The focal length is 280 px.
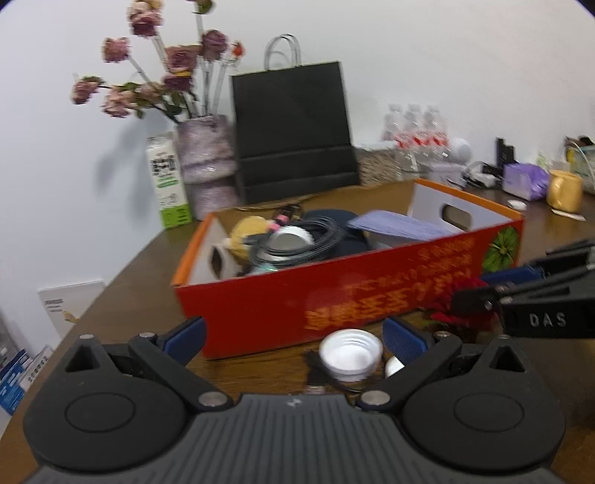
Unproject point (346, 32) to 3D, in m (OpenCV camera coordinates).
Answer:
(0.136, -0.586, 0.573)

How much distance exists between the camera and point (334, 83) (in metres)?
0.534

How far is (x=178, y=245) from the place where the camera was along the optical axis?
1.662 feet

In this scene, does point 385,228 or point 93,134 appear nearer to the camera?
point 385,228

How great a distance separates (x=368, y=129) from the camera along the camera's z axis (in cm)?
68.5

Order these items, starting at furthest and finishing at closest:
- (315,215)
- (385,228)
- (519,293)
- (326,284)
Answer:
(315,215), (385,228), (326,284), (519,293)

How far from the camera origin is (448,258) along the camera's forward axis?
0.672 feet

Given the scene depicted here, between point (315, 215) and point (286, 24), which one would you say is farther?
point (286, 24)

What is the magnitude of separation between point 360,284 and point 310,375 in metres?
0.075

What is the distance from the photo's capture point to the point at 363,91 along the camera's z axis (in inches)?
25.37

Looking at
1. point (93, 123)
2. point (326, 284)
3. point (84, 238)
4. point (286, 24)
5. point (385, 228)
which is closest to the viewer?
point (326, 284)

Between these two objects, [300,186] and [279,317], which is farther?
[300,186]

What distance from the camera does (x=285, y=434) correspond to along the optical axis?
4.7 centimetres

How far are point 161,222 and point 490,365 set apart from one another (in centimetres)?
81.8

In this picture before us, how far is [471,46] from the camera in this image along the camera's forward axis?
57.7 cm

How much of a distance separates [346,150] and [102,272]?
2.801ft

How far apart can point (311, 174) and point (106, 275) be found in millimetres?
750

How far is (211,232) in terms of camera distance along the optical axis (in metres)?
0.328

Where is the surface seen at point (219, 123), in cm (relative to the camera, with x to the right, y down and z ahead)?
(-17.1, -28.2, 56.1)

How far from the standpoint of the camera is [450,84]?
2.082 ft

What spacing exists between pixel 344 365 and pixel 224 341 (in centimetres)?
9.2

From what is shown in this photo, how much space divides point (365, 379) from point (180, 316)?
205 mm

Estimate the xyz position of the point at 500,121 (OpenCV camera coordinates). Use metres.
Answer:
(0.696, -0.435, 0.676)
